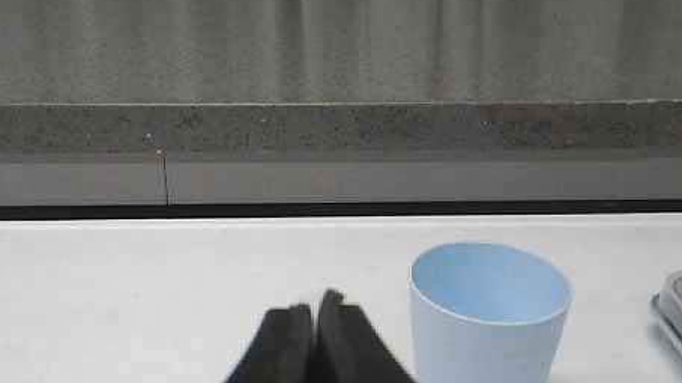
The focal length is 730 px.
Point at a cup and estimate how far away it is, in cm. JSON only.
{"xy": [488, 301], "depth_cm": 39.5}
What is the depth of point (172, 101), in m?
0.559
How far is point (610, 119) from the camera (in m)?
0.566
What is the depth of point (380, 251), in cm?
54.4
